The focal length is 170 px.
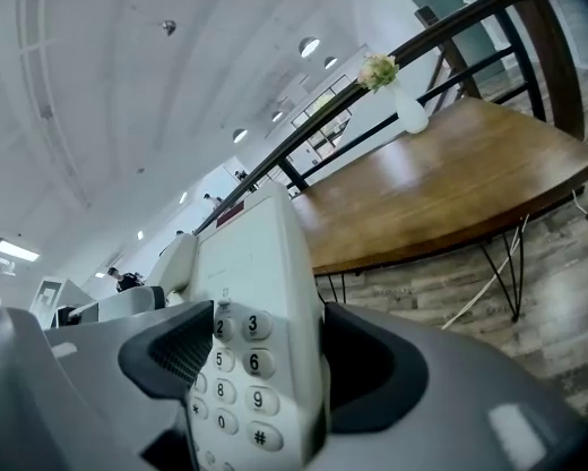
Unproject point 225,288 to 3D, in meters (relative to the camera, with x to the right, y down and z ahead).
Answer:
(-0.042, 0.033, 0.099)

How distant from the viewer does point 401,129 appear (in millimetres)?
751

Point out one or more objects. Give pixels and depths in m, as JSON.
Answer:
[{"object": "number buttons", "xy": [249, 362], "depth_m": 0.073}]

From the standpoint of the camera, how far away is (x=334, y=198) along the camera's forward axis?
795 mm

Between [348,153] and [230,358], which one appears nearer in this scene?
[230,358]

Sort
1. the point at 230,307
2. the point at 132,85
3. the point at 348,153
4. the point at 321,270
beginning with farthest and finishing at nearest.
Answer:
the point at 132,85, the point at 348,153, the point at 321,270, the point at 230,307

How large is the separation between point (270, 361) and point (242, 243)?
0.220 feet

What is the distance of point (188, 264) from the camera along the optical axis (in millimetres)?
118

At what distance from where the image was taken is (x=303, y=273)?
0.284ft

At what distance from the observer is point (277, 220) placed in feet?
0.324

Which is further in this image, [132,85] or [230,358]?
[132,85]

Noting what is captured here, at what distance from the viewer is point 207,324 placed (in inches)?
3.12

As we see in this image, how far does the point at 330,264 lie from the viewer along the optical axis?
1.614 feet

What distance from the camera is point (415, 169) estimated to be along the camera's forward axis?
0.503 m

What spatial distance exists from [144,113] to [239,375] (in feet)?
16.516

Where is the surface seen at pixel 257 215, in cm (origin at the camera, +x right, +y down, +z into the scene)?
(-2.3, -1.2, 10.6)

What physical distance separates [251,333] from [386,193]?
1.960ft

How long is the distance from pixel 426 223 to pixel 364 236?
16.7 centimetres
